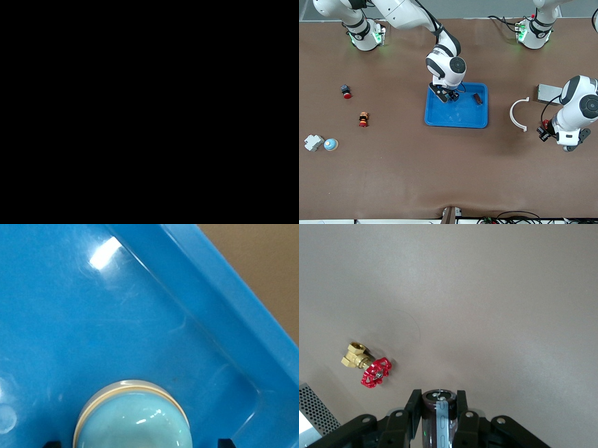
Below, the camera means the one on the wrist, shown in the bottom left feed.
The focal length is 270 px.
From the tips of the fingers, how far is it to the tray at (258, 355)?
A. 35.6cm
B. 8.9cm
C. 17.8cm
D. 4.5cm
B. 8.9cm

